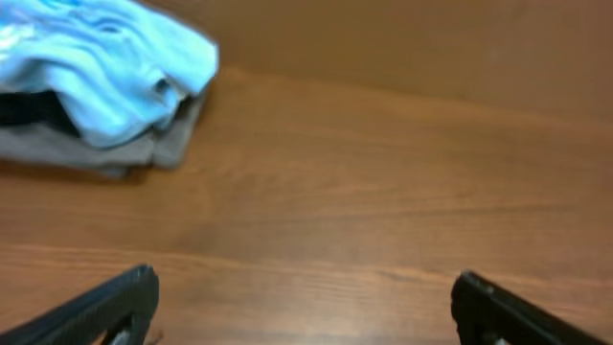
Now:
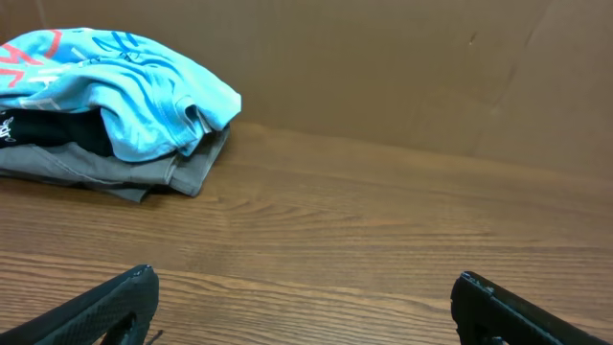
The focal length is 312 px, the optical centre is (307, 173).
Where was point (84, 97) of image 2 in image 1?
[39, 78]
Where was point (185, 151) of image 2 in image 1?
[161, 125]
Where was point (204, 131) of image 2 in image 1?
[178, 99]
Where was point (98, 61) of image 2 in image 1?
[45, 27]
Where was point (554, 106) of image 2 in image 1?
[559, 47]
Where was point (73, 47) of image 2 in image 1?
[12, 7]
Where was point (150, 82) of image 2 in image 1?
[109, 54]
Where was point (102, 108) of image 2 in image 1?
[59, 94]
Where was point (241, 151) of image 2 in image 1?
[222, 108]
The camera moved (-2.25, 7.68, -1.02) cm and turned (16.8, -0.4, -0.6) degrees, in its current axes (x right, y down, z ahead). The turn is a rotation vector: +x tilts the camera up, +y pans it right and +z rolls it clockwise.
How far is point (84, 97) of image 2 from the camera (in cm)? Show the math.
In image 1: (39, 78)
Lens distortion: small
Corrected for the turn = (39, 78) rotated by (-16.8, 0.4, 0.6) degrees = (55, 170)
Shift in y = 170 − 97 = 73 px
Pixels from centre = 170 − 173 = -3 px
Depth = (focal length × move down − pixels from centre × move ahead) / shift = (312 × 7.68 − (-3) × (-1.02)) / 73 = (2396.16 − 3.06) / 73 = 2393.1 / 73 = 32.8 cm
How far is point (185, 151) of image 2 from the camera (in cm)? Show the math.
In image 1: (161, 125)
Lens distortion: small
Corrected for the turn = (161, 125) rotated by (-16.8, 0.4, 0.6) degrees = (164, 216)
Shift in y = 216 − 151 = 65 px
Pixels from centre = 216 − 173 = 43 px
Depth = (focal length × move down − pixels from centre × move ahead) / shift = (312 × 7.68 − 43 × (-1.02)) / 65 = (2396.16 − (-43.86)) / 65 = 2440.02 / 65 = 37.5 cm
